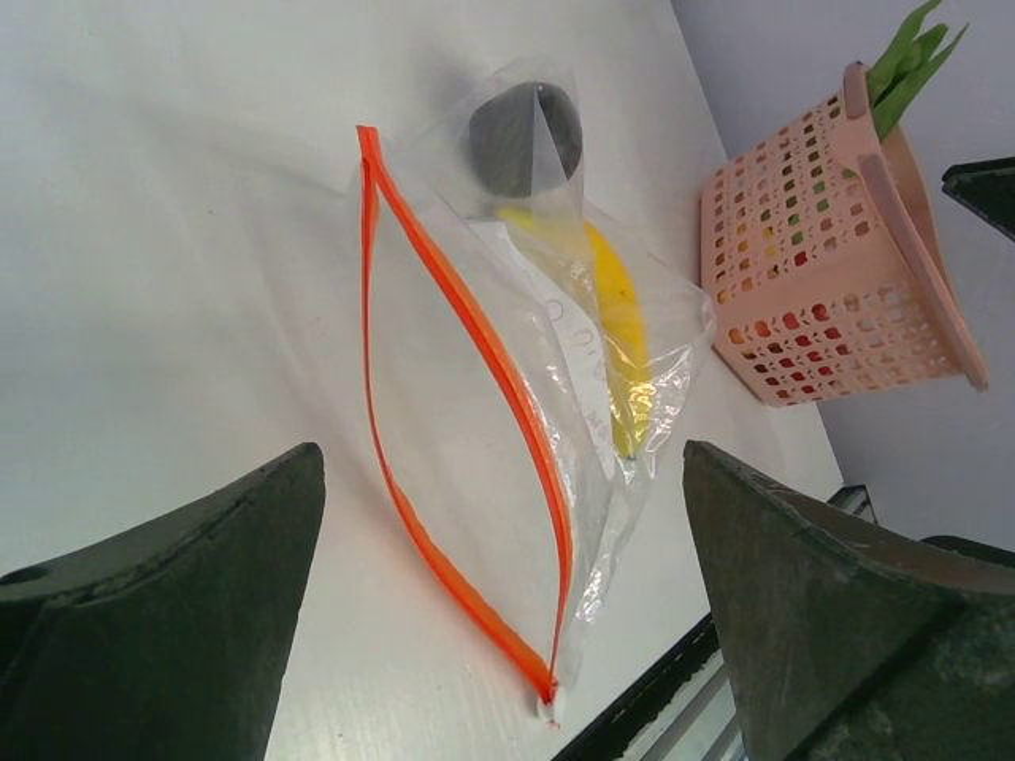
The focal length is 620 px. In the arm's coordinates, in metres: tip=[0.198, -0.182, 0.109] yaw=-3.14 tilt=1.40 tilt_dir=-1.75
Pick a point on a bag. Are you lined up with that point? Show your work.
Bag: at (533, 349)
Spot straight below the gripper: (290, 526)
Error right in the image ≈ 0.039 m
Error up in the image ≈ 0.054 m
Image right, in the arm's axes = (cos(yaw), sin(yaw)) = (cos(-3.14), sin(-3.14)) = (-1.000, -0.002)
Image up, in the arm's axes = (-sin(yaw), cos(yaw)) = (0.002, -1.000)
Move = error right · image right + error up · image up = 0.039 · (-1.000, -0.002) + 0.054 · (0.002, -1.000) = (-0.039, -0.054) m
New position = tip + move = (0.198, -0.182) + (-0.039, -0.054) = (0.159, -0.236) m
Distance to move = √((-0.039)² + (-0.054)²) = 0.067 m
Lined up (within 0.02 m)? 0.067 ≥ 0.02, so no
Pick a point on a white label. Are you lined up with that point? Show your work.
White label: at (579, 340)
Spot straight below the gripper: (290, 526)
Error right in the image ≈ 0.075 m
Error up in the image ≈ 0.076 m
Image right, in the arm's axes = (cos(yaw), sin(yaw)) = (cos(-3.14), sin(-3.14)) = (-1.000, -0.002)
Image up, in the arm's axes = (-sin(yaw), cos(yaw)) = (0.002, -1.000)
Move = error right · image right + error up · image up = 0.075 · (-1.000, -0.002) + 0.076 · (0.002, -1.000) = (-0.075, -0.076) m
New position = tip + move = (0.198, -0.182) + (-0.075, -0.076) = (0.123, -0.258) m
Distance to move = √((-0.075)² + (-0.076)²) = 0.107 m
Lined up (within 0.02 m)? 0.107 ≥ 0.02, so no
